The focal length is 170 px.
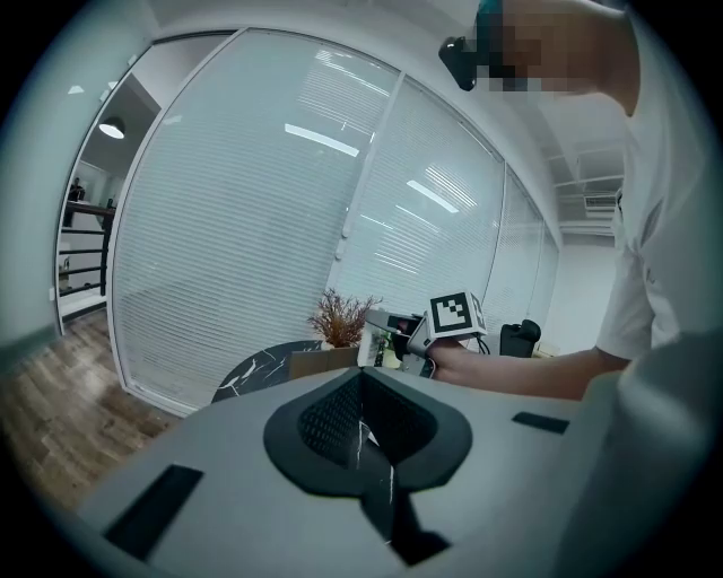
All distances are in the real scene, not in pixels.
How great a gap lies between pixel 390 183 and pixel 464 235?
566 millimetres

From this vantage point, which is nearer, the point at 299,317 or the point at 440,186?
the point at 299,317

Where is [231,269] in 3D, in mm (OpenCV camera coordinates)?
(-514, -72, 580)

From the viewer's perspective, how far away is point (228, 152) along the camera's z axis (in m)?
0.484

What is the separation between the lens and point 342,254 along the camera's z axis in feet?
2.327

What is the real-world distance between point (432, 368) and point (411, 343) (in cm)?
5.2

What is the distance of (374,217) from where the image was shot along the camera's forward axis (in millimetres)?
738

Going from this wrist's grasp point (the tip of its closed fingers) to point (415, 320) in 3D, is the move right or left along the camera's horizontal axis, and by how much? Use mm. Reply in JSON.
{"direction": "right", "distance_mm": 79}

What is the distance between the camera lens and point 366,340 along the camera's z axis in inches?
13.07

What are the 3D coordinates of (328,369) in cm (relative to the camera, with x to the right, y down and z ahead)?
(-6.8, 17.4, 33.5)

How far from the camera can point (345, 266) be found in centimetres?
73.3

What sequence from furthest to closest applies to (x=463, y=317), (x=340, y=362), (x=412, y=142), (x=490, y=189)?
(x=490, y=189), (x=412, y=142), (x=340, y=362), (x=463, y=317)

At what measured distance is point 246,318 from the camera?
62.8cm

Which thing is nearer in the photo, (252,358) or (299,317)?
(252,358)

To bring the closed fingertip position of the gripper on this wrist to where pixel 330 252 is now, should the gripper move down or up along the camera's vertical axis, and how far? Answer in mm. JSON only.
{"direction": "up", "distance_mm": 201}

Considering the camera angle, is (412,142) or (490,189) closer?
(412,142)

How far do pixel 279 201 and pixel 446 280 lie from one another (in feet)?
3.084

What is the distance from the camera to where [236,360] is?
630 mm

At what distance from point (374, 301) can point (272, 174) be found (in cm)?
71.4

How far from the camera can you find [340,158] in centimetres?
64.4

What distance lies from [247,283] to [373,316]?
0.566 metres

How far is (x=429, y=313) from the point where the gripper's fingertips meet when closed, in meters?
0.155

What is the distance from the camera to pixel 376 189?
28.35 inches

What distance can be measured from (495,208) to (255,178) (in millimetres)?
1502

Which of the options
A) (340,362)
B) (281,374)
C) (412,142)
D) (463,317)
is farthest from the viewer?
(412,142)

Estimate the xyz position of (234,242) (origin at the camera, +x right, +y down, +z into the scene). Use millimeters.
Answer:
(-494, -177, 568)

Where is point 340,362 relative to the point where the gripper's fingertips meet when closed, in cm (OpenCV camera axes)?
(-5.2, 11.4, 24.6)
